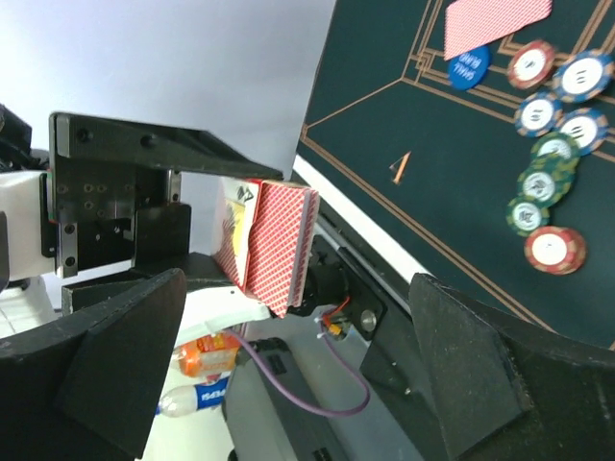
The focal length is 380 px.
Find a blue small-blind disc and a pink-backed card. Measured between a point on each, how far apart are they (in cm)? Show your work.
Blue small-blind disc: at (468, 67), depth: about 40.3 cm
Pink-backed card: at (477, 23), depth: about 39.6 cm
Gap across the image: about 4.4 cm
Depth gap = 40.3 - 39.6 = 0.7 cm
Distance = sqrt(gap across the image^2 + depth gap^2) = sqrt(4.4^2 + 0.7^2) = 4.5 cm
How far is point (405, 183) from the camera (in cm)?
49.2
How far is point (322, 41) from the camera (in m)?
0.670
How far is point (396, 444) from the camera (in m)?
0.512
